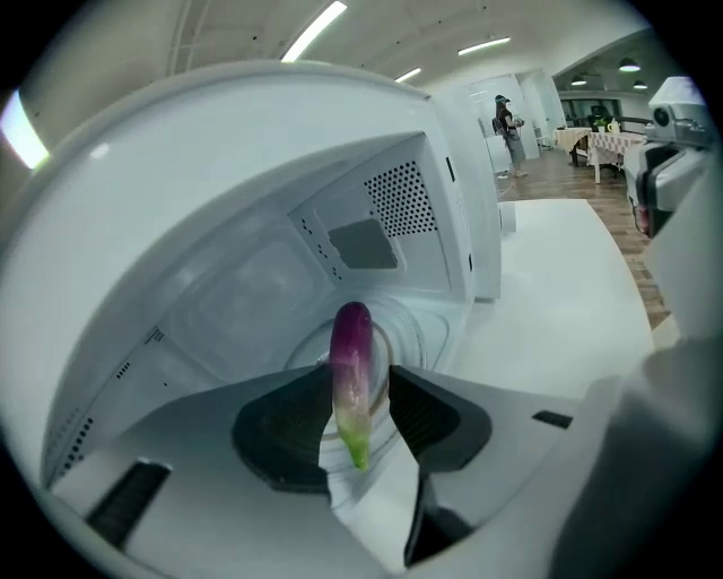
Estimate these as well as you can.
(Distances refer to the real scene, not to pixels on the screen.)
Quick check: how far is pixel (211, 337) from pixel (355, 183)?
300 mm
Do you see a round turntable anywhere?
yes
